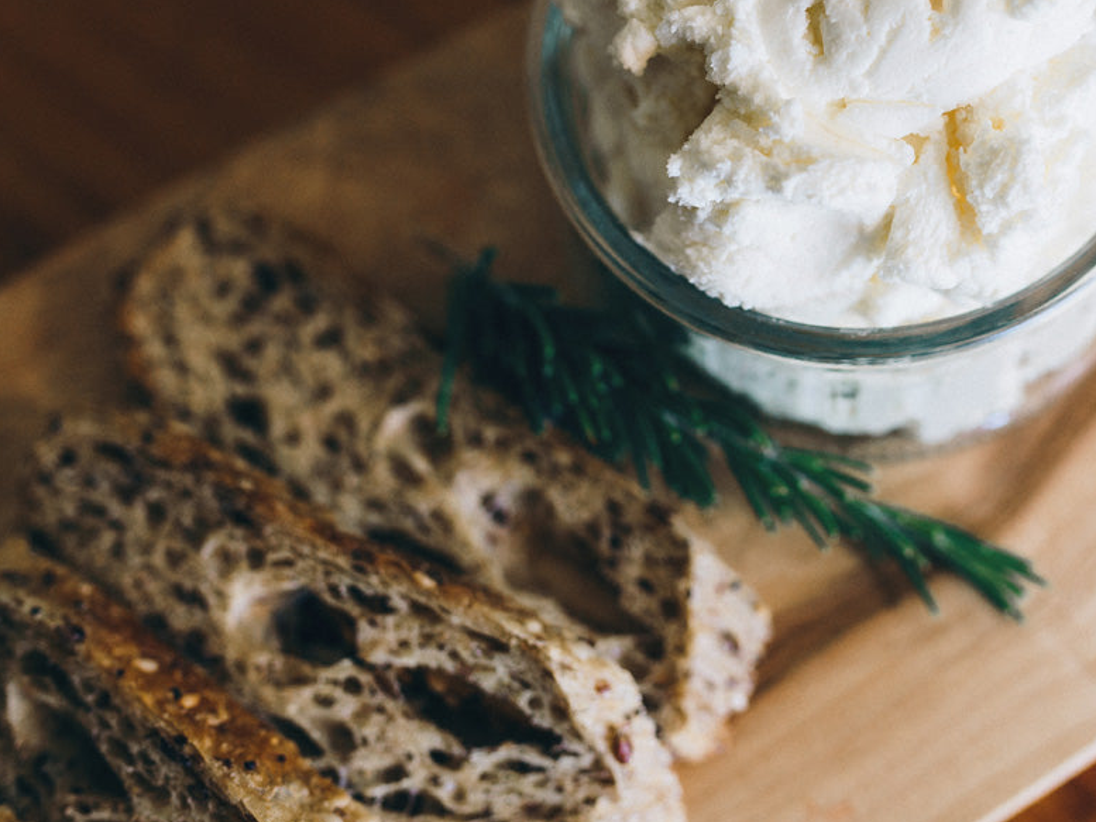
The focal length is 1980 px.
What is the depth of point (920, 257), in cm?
22.5
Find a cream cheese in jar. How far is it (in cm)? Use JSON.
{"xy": [866, 86], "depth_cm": 22.0}
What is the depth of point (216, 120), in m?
0.348
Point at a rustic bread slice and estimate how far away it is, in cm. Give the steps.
Location: (425, 488)
Edges: (144, 260), (752, 681)
Span in the image = √((752 - 144)² + (681 - 260)²) = 740 px
Physical span ≈ 10.5 cm
Distance from the camera = focal length × physical span / span in the image = 1980 × 10.5 / 740 = 28.1 cm
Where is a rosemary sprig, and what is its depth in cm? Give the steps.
Location: (690, 426)
Edges: (450, 303), (1017, 595)
Span in the image = √((1017 - 450)² + (595 - 303)²) = 638 px
Physical span ≈ 9.0 cm
Distance from the camera = focal length × physical span / span in the image = 1980 × 9.0 / 638 = 27.9 cm
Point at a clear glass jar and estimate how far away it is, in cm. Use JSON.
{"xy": [944, 350], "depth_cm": 24.6}
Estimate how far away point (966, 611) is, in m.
0.285
